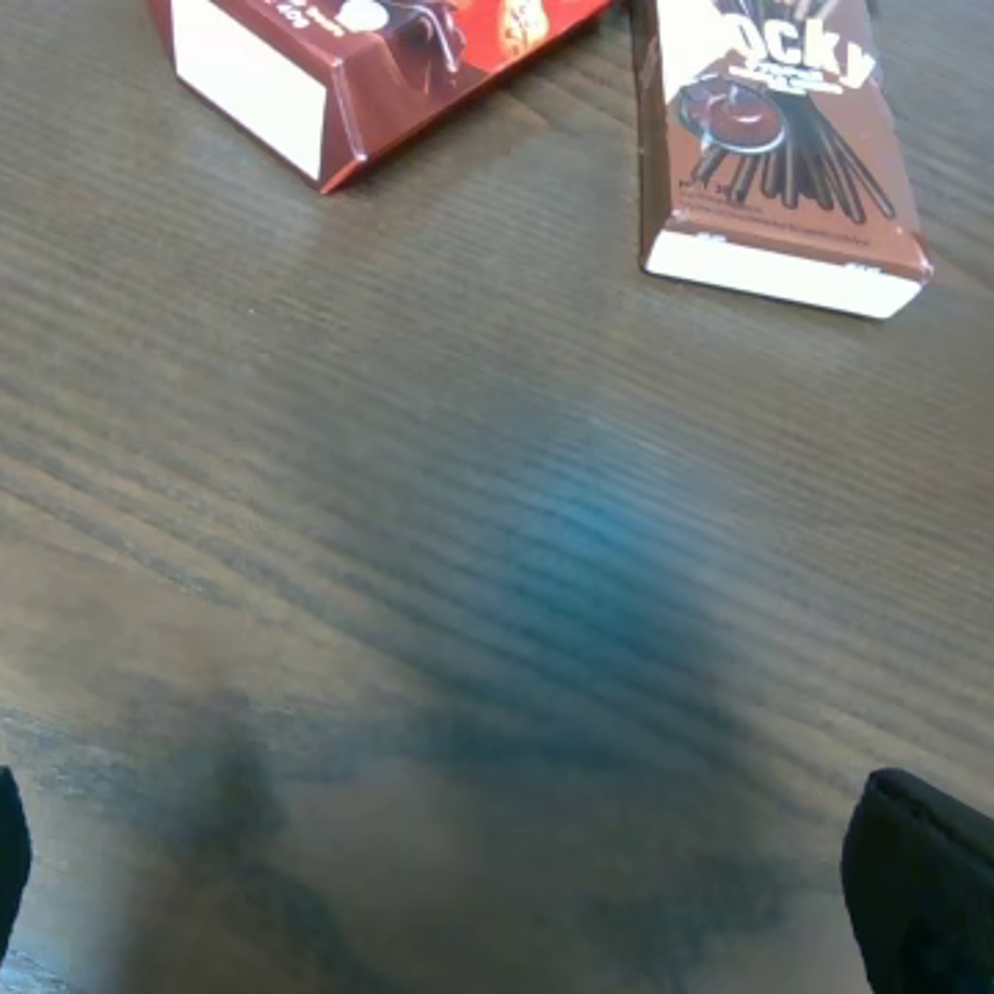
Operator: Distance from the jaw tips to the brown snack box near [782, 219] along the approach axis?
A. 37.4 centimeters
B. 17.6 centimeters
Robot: B
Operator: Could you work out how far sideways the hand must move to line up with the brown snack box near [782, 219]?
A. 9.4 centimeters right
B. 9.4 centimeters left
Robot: A
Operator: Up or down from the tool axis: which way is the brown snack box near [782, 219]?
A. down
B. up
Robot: B
